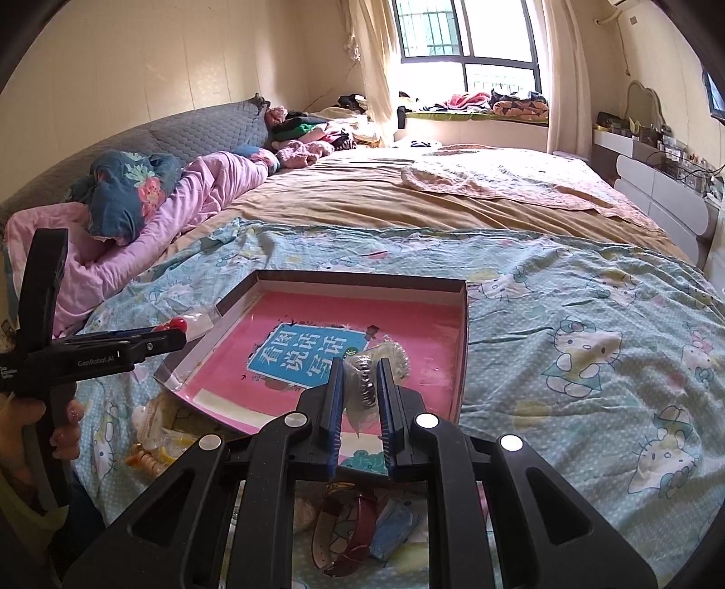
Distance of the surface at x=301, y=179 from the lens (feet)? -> 3.7 feet
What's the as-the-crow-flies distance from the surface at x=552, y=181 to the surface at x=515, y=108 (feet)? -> 6.2 feet
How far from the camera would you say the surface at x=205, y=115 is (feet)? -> 4.5 feet
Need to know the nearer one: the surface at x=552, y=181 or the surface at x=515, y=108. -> the surface at x=552, y=181
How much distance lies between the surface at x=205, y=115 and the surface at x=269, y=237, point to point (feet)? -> 5.3 feet
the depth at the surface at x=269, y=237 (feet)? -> 1.9 feet
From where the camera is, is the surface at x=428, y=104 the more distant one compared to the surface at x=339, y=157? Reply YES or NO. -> YES
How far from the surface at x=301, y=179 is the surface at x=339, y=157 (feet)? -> 1.6 feet
